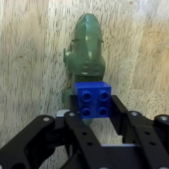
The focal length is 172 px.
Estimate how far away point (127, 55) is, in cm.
24.0
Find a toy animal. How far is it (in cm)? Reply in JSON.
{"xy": [86, 59], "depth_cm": 17.7}
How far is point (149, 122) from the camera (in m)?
0.124
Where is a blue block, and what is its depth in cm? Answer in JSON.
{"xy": [93, 99], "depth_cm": 16.2}
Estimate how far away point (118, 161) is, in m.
0.085
